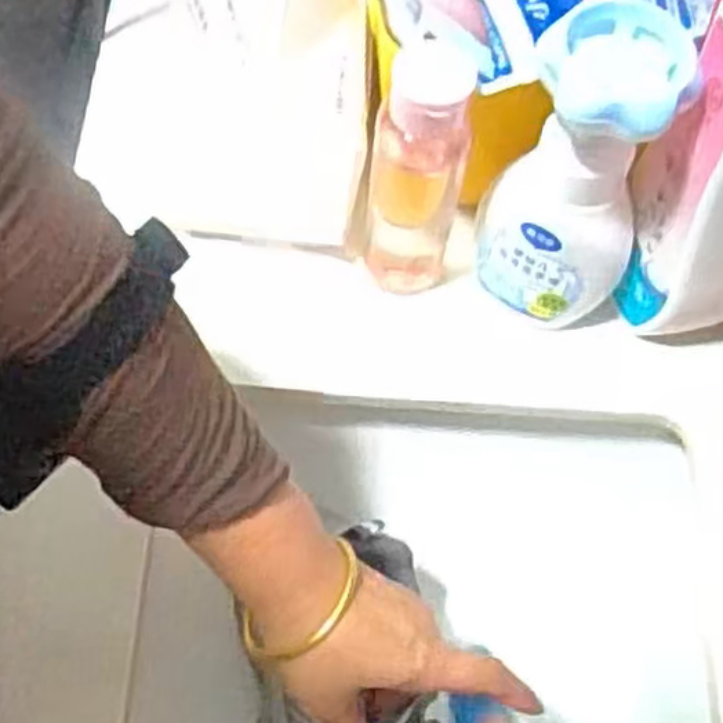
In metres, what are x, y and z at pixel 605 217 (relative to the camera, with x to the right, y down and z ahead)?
(0.122, -0.072, 0.489)

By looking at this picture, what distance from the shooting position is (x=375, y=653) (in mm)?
419

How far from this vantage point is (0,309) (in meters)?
0.31

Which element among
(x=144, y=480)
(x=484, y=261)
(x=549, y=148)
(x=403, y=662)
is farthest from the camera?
(x=484, y=261)

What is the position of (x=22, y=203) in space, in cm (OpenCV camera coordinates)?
(-10.0, -4.7, 29.4)

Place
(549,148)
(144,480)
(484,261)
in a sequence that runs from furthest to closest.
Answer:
(484,261) > (549,148) > (144,480)

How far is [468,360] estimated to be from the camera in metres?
0.56

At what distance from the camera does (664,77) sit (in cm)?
43.8

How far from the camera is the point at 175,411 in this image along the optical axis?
1.163 ft

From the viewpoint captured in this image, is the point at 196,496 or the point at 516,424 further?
the point at 516,424

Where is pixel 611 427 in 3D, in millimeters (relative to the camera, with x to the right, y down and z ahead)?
(146, 38, 562)

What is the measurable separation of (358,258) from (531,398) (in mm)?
129

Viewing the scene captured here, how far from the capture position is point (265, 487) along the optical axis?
1.254 ft

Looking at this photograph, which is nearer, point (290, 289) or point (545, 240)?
point (545, 240)

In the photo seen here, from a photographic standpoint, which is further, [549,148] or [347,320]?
[347,320]

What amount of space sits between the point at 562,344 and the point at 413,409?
0.318 feet

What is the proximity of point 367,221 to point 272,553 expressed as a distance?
0.768ft

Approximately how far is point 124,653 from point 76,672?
0.02 metres

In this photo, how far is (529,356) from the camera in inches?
22.17

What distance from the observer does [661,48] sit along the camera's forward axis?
1.442ft

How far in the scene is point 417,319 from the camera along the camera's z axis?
0.57 m

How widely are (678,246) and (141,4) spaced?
1.315ft

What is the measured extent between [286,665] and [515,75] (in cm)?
28.7
